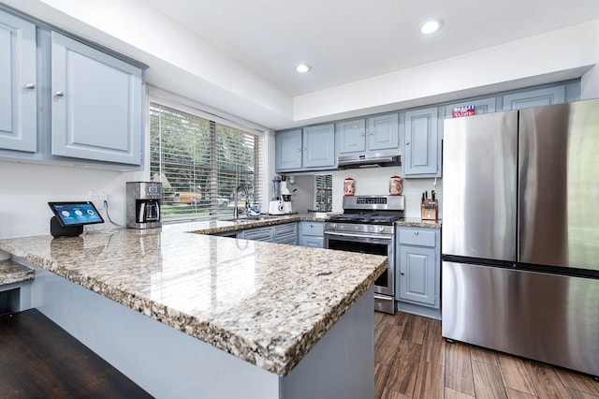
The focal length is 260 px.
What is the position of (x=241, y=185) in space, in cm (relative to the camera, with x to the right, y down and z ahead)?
(-72, -17, 321)

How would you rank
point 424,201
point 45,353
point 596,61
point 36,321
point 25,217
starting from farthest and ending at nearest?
point 424,201 > point 596,61 > point 25,217 > point 36,321 > point 45,353

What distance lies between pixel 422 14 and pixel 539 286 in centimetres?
204

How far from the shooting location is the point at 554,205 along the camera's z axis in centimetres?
171

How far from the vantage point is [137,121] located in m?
1.85

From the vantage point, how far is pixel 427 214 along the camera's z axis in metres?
2.76

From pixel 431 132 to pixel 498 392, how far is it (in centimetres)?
220

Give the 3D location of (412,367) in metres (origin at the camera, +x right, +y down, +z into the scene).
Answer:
(0.77, 1.14, 1.77)

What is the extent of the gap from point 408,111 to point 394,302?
6.63 ft

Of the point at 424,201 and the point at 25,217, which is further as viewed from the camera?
the point at 424,201

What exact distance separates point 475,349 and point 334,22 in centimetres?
268

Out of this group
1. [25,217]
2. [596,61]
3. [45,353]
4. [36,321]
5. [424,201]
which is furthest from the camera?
[424,201]

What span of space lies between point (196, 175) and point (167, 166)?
1.07 feet

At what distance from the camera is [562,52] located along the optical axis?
6.58 ft

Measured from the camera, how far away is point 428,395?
1.51 m

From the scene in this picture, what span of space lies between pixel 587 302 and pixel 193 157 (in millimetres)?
3318

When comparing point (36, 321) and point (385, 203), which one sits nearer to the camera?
point (36, 321)

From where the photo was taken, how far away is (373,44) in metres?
2.21

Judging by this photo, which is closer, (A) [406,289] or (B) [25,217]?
(B) [25,217]

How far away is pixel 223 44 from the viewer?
7.20 feet

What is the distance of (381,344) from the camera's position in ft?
6.75

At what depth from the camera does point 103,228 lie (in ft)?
6.40

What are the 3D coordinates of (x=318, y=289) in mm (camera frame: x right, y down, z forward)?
(46, 217, 625)
